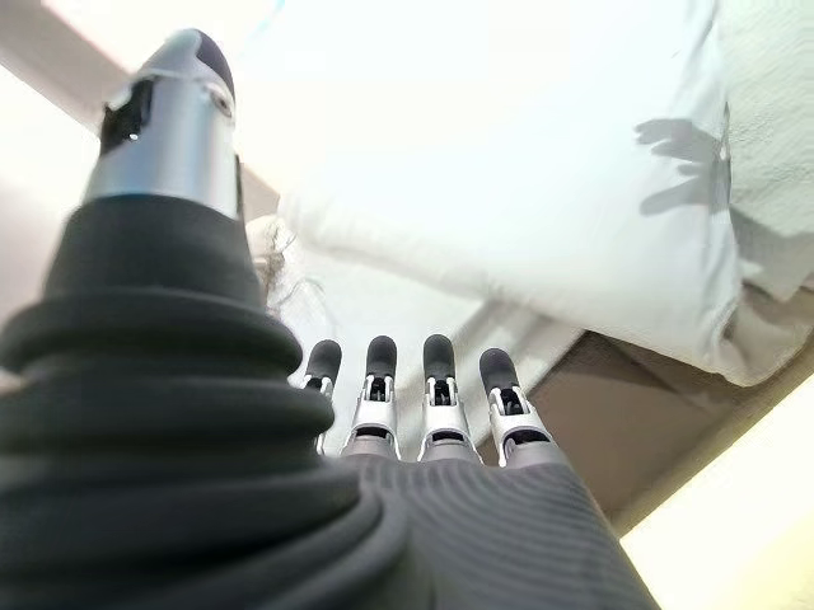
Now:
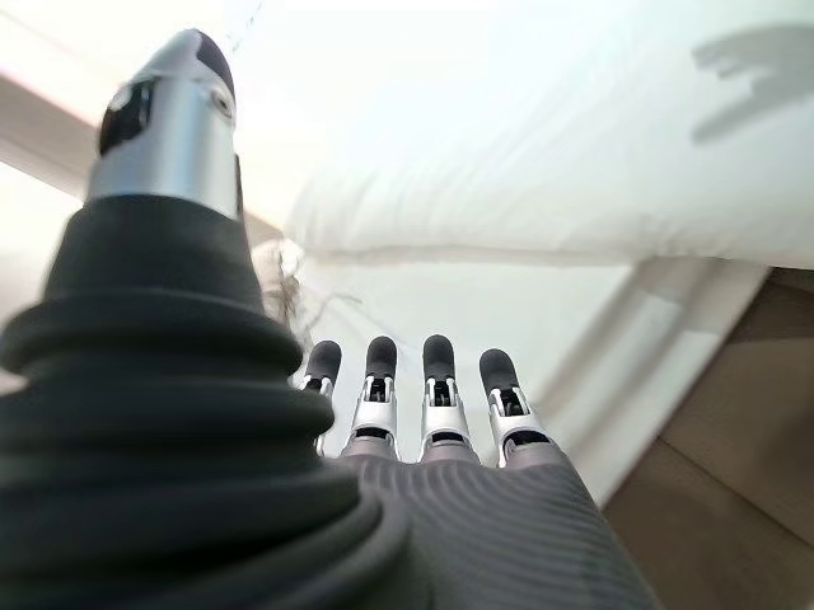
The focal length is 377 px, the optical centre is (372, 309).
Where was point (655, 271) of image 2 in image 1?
[499, 309]
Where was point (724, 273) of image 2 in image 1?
[551, 319]
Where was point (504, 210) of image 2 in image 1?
[417, 244]
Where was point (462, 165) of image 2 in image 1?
[402, 201]
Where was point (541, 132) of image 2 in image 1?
[451, 193]
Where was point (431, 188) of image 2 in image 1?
[380, 213]
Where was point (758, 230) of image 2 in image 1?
[544, 296]
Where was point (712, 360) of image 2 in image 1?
[538, 379]
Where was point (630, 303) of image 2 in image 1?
[480, 328]
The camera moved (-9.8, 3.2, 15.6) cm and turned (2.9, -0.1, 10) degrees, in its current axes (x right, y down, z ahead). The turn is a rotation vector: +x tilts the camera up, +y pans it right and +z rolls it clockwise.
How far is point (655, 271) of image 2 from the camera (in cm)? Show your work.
Same point in image 1: (499, 309)
Lens distortion: small
Corrected for the turn = (499, 309) rotated by (-2.9, 0.1, -10) degrees = (499, 306)
Shift in x = 499 - 655 = -156 px
Pixels from centre = 499 - 372 = 127 px
Depth = (focal length · move right - pixels from centre · move ahead) / shift = (377 · (-9.8) - 127 · 15.6) / (-156) = (-3694.6 - 1981.2) / (-156) = -5675.8 / (-156) = 36.4 cm
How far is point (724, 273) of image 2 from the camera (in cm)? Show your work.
Same point in image 1: (551, 319)
Lens distortion: small
Corrected for the turn = (551, 319) rotated by (-2.9, 0.1, -10) degrees = (553, 307)
Shift in x = 553 - 724 = -171 px
Pixels from centre = 553 - 372 = 181 px
Depth = (focal length · move right - pixels from centre · move ahead) / shift = (377 · (-9.8) - 181 · 15.6) / (-171) = (-3694.6 - 2823.6) / (-171) = -6518.2 / (-171) = 38.1 cm
